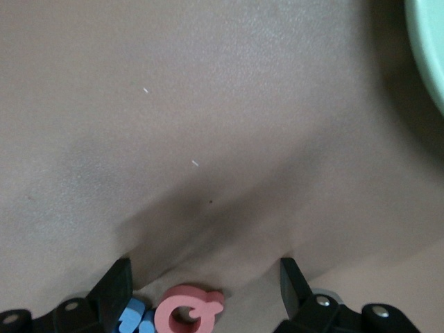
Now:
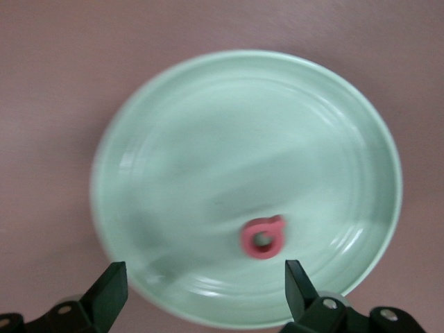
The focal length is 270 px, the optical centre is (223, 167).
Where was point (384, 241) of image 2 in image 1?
out of view
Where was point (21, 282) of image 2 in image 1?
[236, 251]
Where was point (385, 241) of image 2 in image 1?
out of view
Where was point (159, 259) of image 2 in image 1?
out of view
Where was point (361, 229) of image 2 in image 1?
out of view
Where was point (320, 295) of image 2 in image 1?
on the gripper
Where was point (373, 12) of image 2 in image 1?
out of view
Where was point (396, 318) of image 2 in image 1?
on the gripper
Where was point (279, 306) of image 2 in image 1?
out of view
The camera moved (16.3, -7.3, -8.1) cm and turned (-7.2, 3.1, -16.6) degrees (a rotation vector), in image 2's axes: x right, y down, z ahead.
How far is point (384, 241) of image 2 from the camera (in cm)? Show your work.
In image 1: out of view, so can't triangulate
Depth by eye ≈ 17.7 cm
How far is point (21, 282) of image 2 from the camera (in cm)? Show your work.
In image 1: (236, 251)
Lens distortion: small
With the camera's turn undone = (236, 251) rotated by (7.2, -3.1, 16.6) degrees = (202, 214)
Parallax in x = 202 - 21 = 181 px
Pixels from centre = 202 - 223 = -21 px
Depth = (focal length * move right - pixels from centre * move ahead) / parallax = (270 * 16.3 - (-21) * (-8.1)) / 181 = (4401 - 170.1) / 181 = 4230.9 / 181 = 23.4 cm
